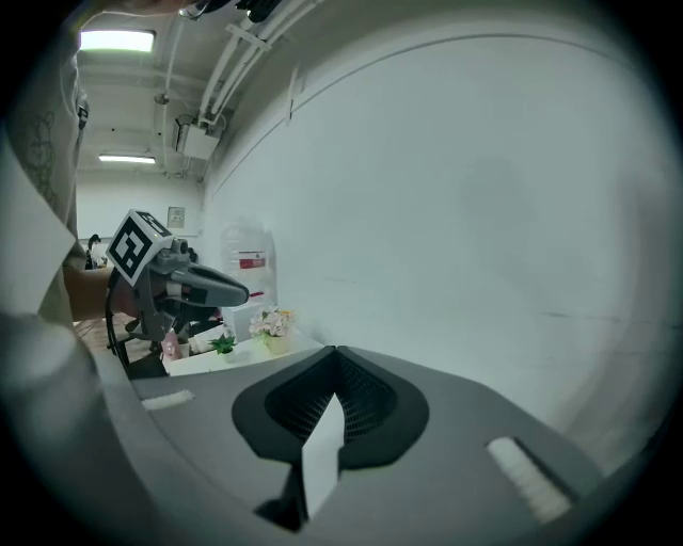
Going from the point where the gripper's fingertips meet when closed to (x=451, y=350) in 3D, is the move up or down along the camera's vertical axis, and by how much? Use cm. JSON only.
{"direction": "down", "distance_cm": 19.4}

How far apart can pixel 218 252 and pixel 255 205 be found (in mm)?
1481

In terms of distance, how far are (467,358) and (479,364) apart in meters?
0.041

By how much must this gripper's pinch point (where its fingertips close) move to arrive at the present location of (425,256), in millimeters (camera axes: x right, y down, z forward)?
(258, -94, 347)

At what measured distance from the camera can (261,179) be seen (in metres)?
1.059

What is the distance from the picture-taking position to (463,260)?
38.6cm

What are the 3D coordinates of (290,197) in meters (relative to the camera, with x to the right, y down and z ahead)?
(-0.285, -0.403, 0.836)

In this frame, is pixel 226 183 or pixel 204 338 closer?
pixel 204 338

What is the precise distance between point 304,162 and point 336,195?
33.1 centimetres

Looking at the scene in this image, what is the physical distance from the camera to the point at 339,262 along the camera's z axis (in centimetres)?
65.7

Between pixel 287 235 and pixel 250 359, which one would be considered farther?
pixel 287 235

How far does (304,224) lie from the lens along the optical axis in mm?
776

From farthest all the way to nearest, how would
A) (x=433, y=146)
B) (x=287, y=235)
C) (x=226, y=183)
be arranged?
(x=226, y=183) > (x=287, y=235) > (x=433, y=146)

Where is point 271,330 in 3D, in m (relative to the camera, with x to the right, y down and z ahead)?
(-0.253, 0.218, 0.536)

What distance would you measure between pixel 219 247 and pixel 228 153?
4.603 ft

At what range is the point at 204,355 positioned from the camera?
482 mm

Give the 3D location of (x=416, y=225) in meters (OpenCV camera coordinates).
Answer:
(0.231, -0.137, 0.462)

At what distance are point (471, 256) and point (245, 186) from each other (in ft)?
5.584

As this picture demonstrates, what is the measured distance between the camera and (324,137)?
0.656 meters

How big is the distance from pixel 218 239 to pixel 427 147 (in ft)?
8.604

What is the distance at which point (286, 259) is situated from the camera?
89.4 cm

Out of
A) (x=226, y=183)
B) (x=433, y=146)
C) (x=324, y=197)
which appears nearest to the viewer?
(x=433, y=146)

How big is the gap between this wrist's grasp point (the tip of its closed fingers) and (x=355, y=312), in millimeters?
534

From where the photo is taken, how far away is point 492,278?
0.338 metres

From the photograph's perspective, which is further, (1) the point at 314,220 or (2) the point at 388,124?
(1) the point at 314,220

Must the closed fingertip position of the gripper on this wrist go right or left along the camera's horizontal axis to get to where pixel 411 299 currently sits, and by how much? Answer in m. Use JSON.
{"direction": "right", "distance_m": 0.229}

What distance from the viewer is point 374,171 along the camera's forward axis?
20.86 inches
